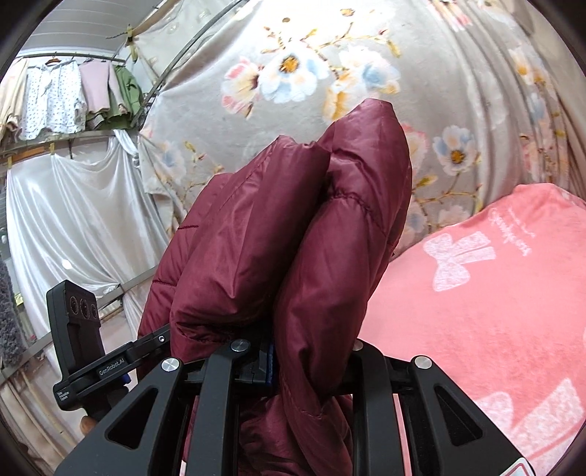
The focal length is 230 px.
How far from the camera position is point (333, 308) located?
6.3cm

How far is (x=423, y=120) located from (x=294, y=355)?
745 millimetres

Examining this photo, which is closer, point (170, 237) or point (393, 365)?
point (393, 365)

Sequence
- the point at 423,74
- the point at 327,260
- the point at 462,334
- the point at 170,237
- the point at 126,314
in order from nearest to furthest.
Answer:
the point at 327,260 < the point at 462,334 < the point at 423,74 < the point at 126,314 < the point at 170,237

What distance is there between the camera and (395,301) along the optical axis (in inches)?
22.33

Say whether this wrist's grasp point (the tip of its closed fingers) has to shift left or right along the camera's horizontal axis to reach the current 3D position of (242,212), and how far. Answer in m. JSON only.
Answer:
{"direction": "left", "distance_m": 0.021}

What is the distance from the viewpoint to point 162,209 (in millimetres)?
867

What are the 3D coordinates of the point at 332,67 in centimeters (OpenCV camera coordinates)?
(11.3, -54.1, 52.1)

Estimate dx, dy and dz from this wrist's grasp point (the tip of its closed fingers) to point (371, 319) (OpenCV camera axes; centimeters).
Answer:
(20.6, 16.3, 44.0)

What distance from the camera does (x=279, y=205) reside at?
7.4 centimetres

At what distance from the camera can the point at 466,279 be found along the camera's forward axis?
0.45 meters

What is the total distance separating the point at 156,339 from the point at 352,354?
5.74 inches

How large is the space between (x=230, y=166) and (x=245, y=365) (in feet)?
2.53

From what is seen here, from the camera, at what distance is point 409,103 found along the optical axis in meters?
0.52

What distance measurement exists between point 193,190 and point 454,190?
980 millimetres

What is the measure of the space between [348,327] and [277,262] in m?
0.03

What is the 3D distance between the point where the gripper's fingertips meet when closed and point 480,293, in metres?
0.49

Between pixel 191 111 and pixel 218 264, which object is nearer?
pixel 218 264

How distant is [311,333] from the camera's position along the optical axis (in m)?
0.06

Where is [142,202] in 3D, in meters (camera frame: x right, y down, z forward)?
(-0.703, -0.199, 0.859)

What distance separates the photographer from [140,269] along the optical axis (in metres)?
0.76

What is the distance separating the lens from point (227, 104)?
63.9cm

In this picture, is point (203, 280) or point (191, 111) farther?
point (191, 111)

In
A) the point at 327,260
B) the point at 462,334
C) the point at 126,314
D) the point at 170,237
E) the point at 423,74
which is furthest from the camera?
the point at 170,237

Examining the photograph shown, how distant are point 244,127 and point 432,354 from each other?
31.67 inches

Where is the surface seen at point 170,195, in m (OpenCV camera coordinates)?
(-0.539, -0.216, 0.857)

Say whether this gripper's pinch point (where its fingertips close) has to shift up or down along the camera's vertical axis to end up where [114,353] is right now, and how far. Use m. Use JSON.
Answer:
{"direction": "down", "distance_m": 0.036}
